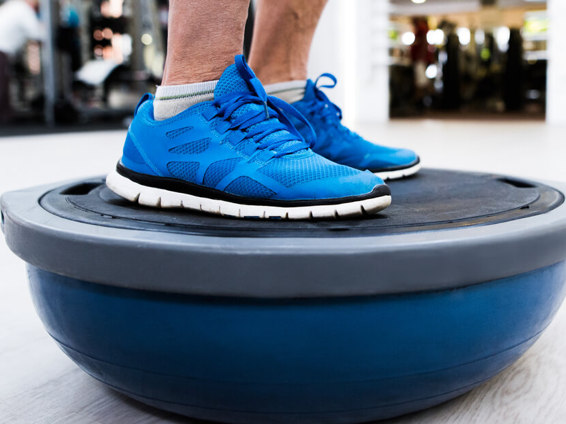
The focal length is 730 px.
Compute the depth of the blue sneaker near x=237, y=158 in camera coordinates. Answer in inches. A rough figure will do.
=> About 33 in.
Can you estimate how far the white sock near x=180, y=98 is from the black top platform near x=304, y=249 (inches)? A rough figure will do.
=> About 13 in.
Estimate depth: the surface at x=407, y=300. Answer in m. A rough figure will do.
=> About 0.69 m.
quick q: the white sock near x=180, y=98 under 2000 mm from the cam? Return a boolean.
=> True
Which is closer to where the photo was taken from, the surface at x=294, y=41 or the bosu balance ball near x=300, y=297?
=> The bosu balance ball near x=300, y=297.
